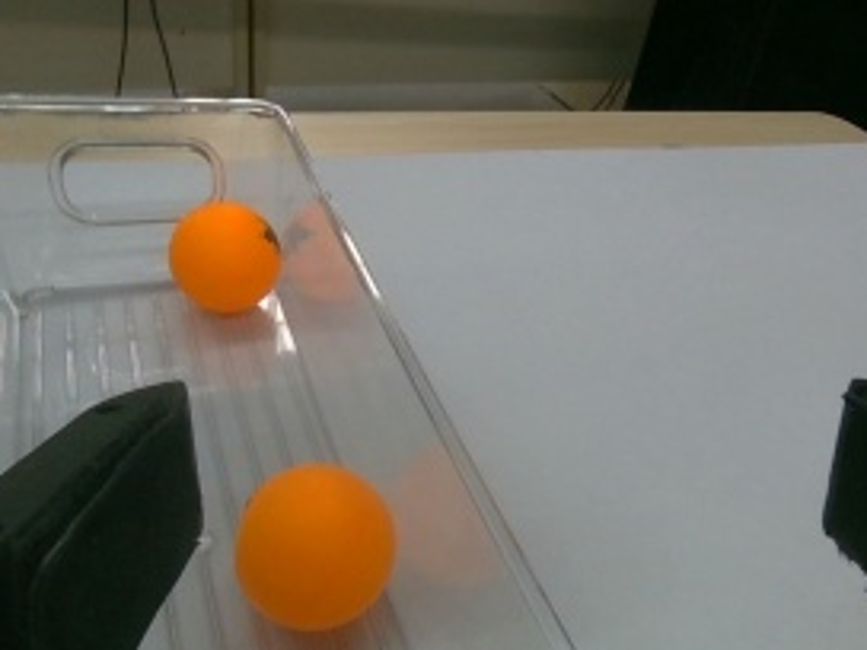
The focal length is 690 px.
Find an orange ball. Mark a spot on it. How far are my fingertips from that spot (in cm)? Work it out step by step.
Where the fingertips would meet: at (499, 412), depth ≈ 11.4 cm
Orange ball: at (313, 549), depth ≈ 15.8 cm
Ahead = object depth - fingertip depth = 15.8 - 11.4 = 4.4 cm
Right of the fingertips ≈ -3.9 cm
Down from the fingertips ≈ 3.4 cm
Distance = √(ahead² + right² + down²) = √(4.4² + (-3.9)² + 3.4²) = 6.8 cm
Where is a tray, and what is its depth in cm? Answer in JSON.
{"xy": [52, 326], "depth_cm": 24.8}
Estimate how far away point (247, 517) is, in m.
0.163
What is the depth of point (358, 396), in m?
0.252
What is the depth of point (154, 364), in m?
0.243
